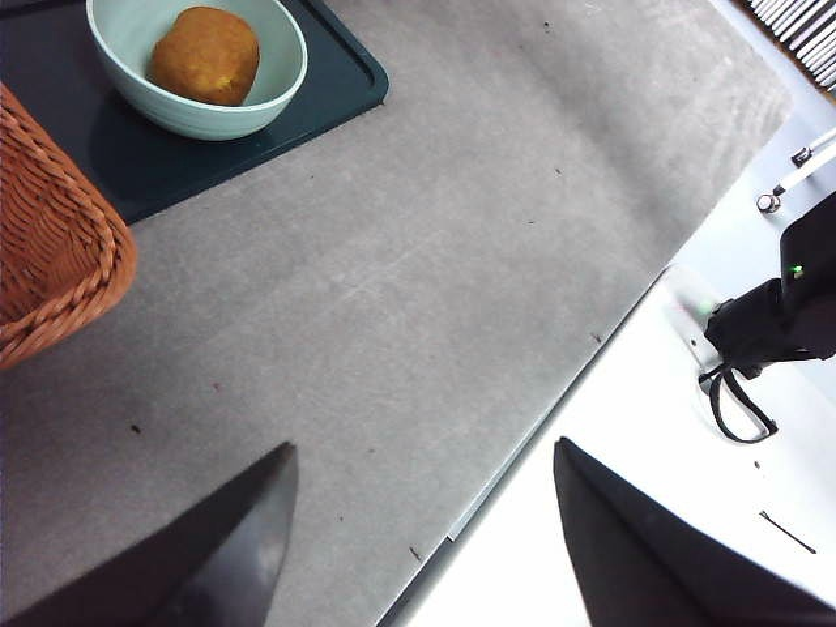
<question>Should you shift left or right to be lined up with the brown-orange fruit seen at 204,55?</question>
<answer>left</answer>
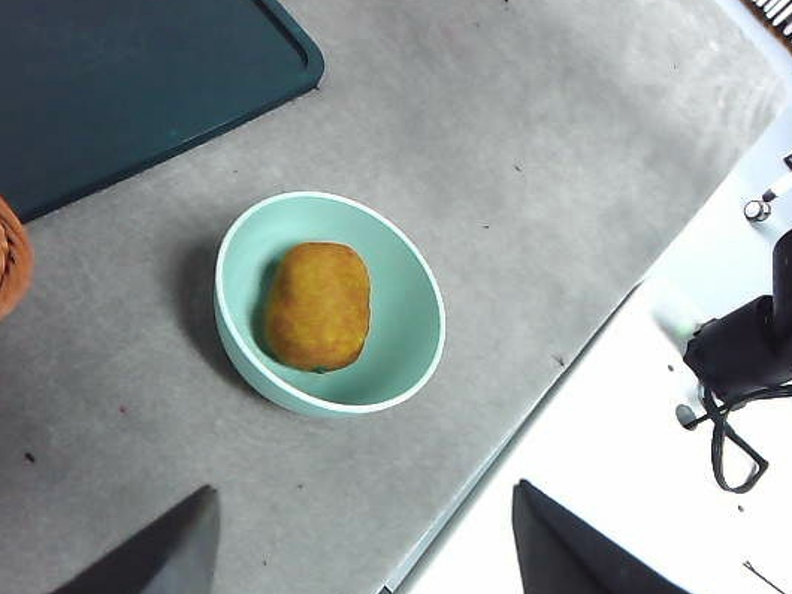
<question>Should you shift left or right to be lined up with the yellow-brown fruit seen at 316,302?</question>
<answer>left</answer>
